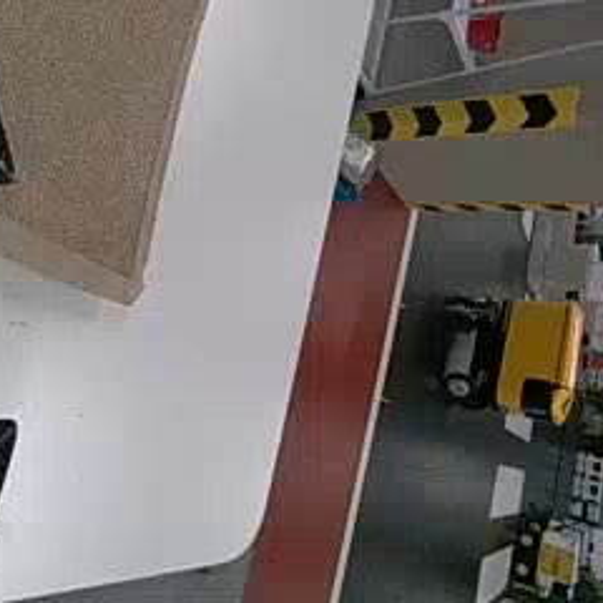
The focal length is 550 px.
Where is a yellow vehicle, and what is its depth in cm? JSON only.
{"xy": [511, 370], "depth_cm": 346.2}
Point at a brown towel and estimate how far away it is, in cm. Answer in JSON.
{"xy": [86, 56], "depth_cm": 27.9}
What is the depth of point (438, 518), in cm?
402.7
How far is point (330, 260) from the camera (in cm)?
231.9
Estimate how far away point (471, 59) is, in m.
1.875
